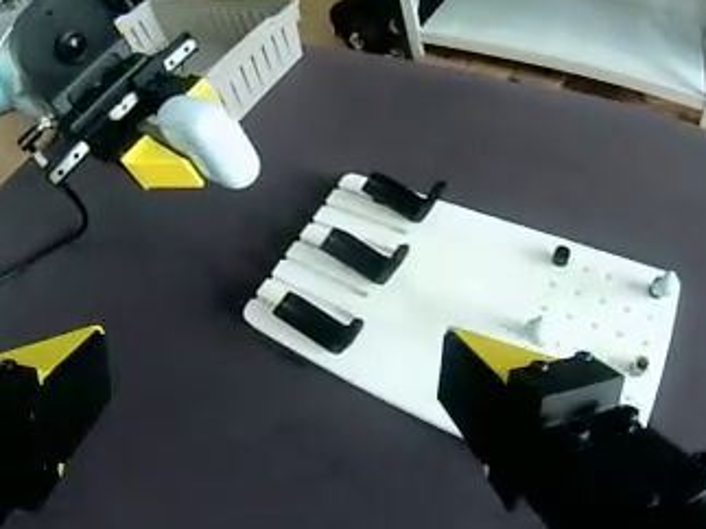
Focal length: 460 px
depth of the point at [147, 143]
around 21.4 cm
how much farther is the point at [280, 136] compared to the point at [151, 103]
around 20.1 cm
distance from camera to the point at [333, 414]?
around 30.3 cm
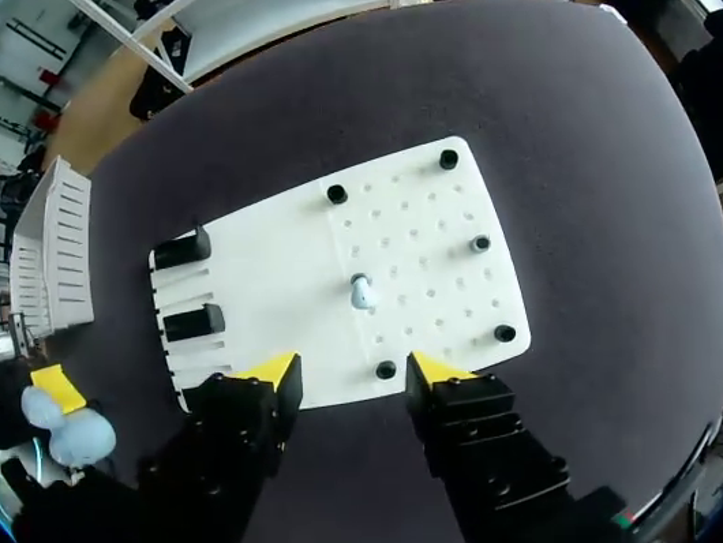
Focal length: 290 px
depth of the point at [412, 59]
around 20.1 cm
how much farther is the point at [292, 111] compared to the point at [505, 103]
around 3.2 cm
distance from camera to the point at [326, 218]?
around 19.9 cm
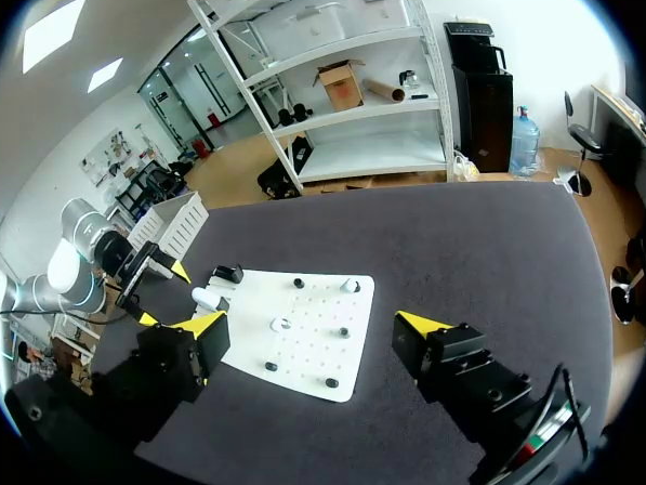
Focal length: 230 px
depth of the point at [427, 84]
around 111.8 cm
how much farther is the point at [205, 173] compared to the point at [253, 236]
around 274.1 cm
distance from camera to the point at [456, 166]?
around 119.4 cm
